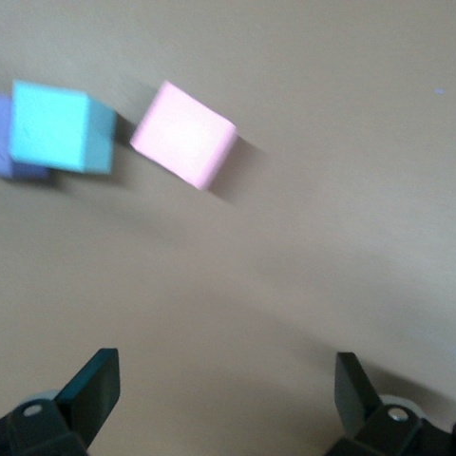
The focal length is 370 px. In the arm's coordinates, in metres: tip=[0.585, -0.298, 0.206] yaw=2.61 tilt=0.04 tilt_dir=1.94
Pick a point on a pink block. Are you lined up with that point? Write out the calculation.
Pink block: pixel (182, 135)
Spot straight below the gripper: (234, 269)
Offset right in the image ≈ -0.038 m
Offset up in the image ≈ 0.125 m
Image right, in the arm's axes = (cos(yaw), sin(yaw)) = (cos(2.61), sin(2.61)) = (-0.862, 0.507)
Image up, in the arm's axes = (-sin(yaw), cos(yaw)) = (-0.507, -0.862)
Move = offset right × image right + offset up × image up = -0.038 × (-0.862, 0.507) + 0.125 × (-0.507, -0.862) = (-0.031, -0.127) m
Target = tip + move = (0.585, -0.298) + (-0.031, -0.127) = (0.554, -0.425) m
Distance to move = √((-0.031)² + (-0.127)²) = 0.131 m
Lined up (within 0.02 m)? 0.131 ≥ 0.02, so no
